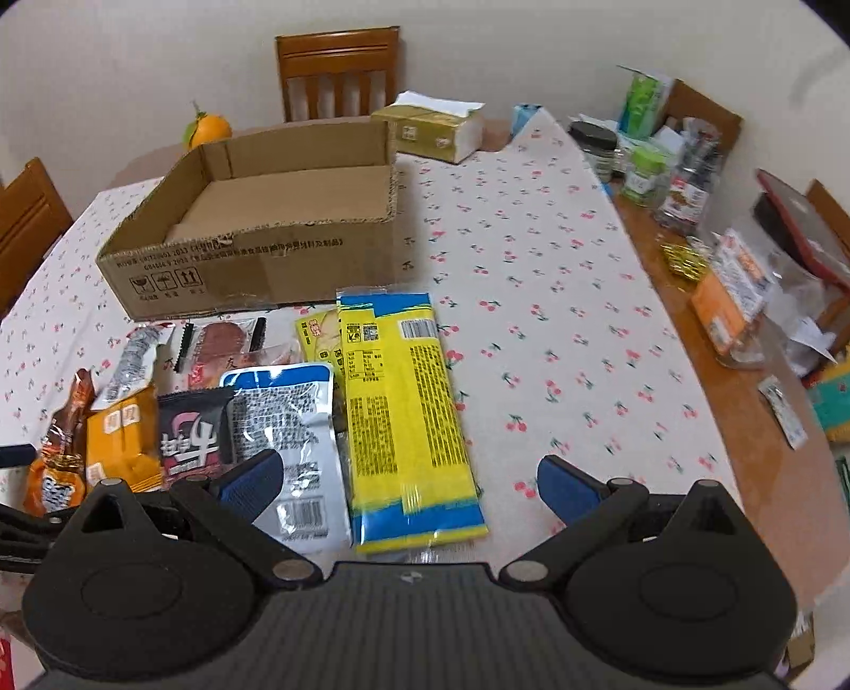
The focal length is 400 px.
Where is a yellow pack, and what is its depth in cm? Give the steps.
Position in the image: (404, 409)
Edges: (347, 425), (456, 413)
Apparent size = √((456 − 347)² + (425 − 413)²) = 110 px
True size ≈ 6.2 cm
Depth = focal length × true size ÷ apparent size = 400 × 6.2 ÷ 110 = 22.5 cm
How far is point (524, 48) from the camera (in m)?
0.933
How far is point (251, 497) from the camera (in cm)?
10.7
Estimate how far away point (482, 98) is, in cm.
109.5
